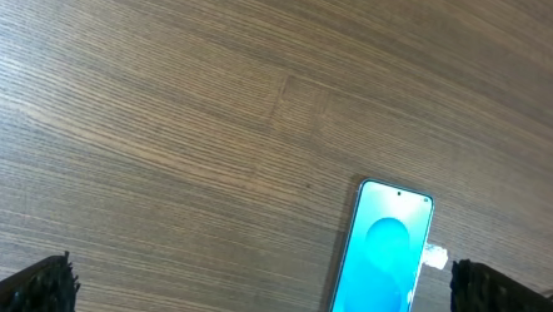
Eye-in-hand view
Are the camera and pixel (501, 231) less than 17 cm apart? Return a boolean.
False
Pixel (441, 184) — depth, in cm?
35.8 cm.
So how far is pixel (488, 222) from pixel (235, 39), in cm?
27.8 cm.
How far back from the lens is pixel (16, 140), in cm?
26.5 cm.
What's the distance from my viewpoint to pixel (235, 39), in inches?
12.0 in.
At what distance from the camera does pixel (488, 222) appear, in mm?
373 mm.
